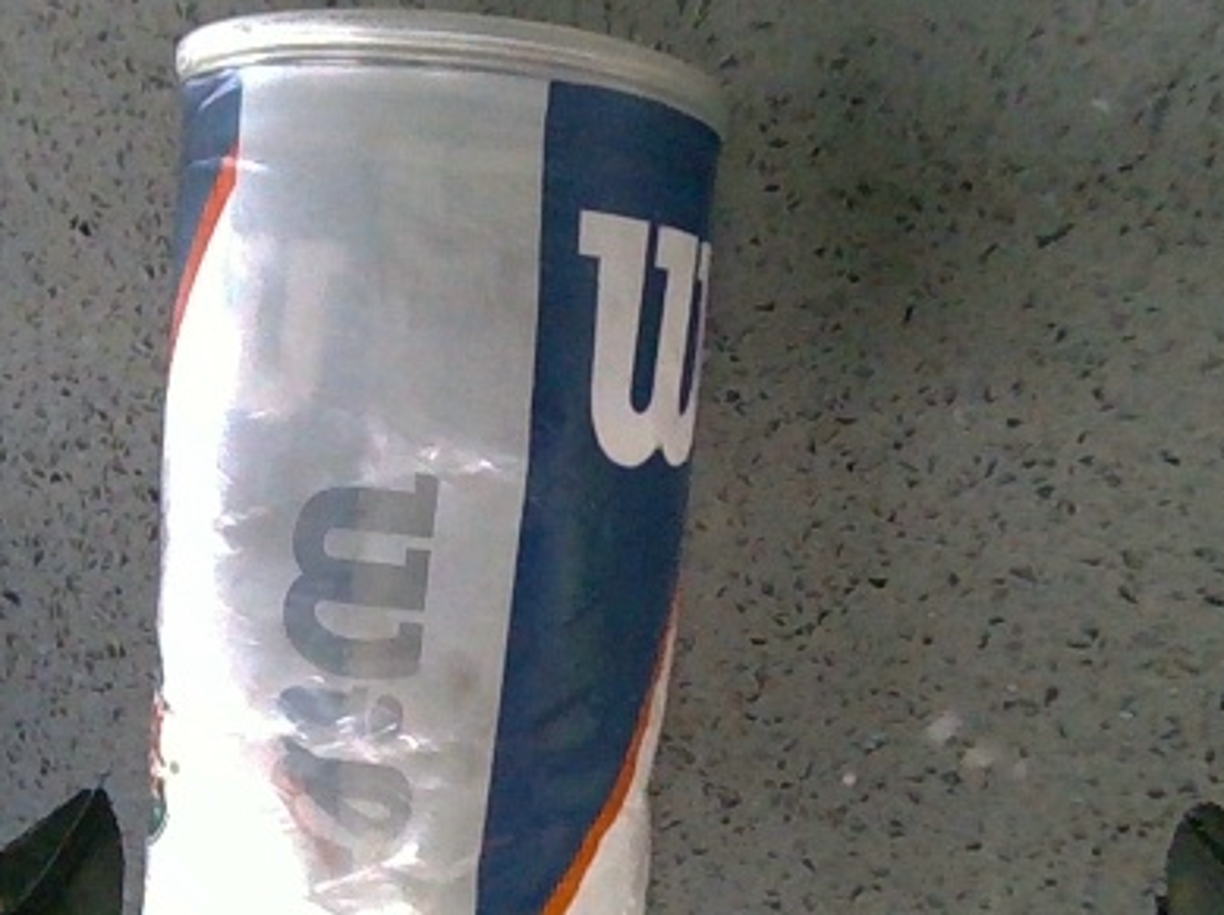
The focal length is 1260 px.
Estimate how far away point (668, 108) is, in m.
0.144
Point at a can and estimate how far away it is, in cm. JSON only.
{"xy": [442, 240], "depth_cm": 13.5}
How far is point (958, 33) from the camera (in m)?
0.187
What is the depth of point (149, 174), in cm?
23.0
